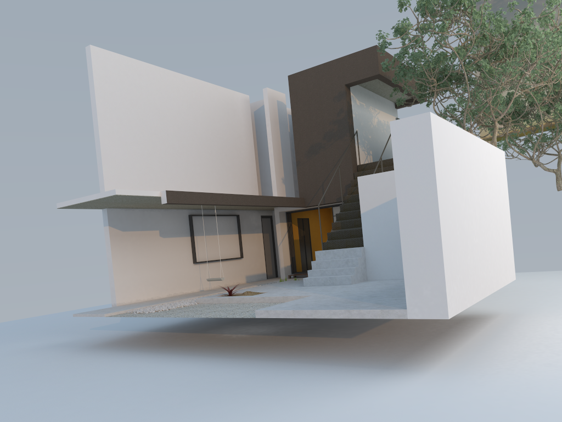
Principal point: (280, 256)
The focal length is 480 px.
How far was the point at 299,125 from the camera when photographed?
1369 centimetres

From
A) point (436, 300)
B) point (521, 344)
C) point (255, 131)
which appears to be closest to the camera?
point (436, 300)

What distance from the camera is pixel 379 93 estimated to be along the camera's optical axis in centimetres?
1441

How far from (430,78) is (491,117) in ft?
6.84

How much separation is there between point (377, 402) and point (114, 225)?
796 cm

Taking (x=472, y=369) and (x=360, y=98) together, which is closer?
(x=472, y=369)

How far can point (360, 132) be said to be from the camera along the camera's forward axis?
44.0 feet

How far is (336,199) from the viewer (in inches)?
518

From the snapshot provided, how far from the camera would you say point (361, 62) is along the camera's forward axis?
12.5 meters

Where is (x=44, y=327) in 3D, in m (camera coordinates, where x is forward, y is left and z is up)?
(14.02, 6.85, -2.05)

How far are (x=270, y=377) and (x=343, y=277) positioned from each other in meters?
4.19

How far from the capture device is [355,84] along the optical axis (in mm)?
12858

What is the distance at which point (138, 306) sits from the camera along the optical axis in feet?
33.3

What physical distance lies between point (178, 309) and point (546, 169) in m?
13.1

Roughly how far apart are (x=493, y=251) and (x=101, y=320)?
11211 millimetres

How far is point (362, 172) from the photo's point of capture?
12.7m

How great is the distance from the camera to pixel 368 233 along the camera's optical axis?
1038cm

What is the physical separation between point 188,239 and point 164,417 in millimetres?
8047

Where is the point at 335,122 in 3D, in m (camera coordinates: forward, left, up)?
(13.03, -1.47, 3.60)

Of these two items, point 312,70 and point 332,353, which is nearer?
point 332,353

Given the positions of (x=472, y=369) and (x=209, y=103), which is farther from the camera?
(x=209, y=103)

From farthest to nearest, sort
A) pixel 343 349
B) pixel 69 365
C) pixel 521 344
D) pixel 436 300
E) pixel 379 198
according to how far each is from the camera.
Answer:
pixel 379 198 → pixel 69 365 → pixel 343 349 → pixel 521 344 → pixel 436 300

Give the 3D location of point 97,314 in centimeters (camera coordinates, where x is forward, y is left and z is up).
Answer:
(943, 357, -112)
